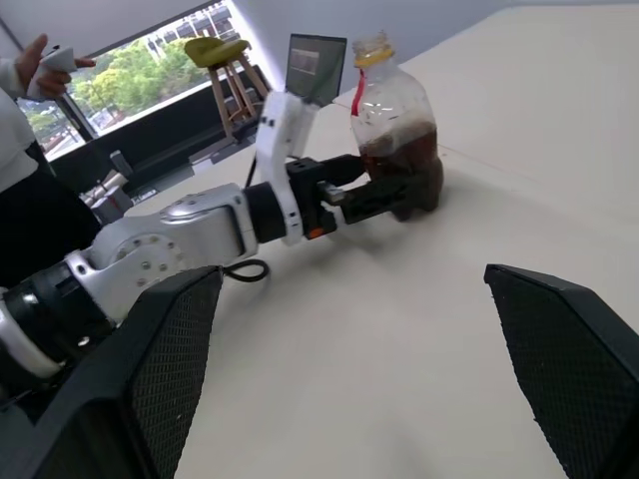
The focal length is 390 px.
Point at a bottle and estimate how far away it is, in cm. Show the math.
Location: (391, 114)
Opposite edges: (368, 39), (419, 207)
Size in pixels = √((419 - 368)² + (207 - 39)²) = 176 px
Physical size ≈ 14.2 cm
Distance from the camera = focal length × physical size / size in pixels = 390 × 14.2 / 176 = 31.5 cm
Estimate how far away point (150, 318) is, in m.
0.069
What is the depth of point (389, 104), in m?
0.305
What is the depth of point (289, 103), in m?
0.277
